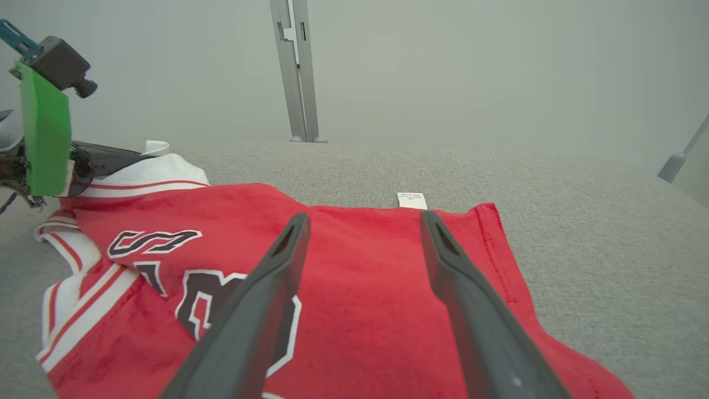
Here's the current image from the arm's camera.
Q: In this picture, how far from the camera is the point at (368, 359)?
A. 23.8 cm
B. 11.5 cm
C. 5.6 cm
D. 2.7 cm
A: B
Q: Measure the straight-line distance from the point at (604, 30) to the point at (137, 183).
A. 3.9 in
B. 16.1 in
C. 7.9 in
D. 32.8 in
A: D
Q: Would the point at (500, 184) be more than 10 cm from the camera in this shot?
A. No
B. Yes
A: B
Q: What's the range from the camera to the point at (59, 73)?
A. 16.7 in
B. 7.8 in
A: B
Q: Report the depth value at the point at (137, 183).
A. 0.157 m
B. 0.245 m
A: B
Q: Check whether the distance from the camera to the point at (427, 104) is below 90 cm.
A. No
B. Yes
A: B
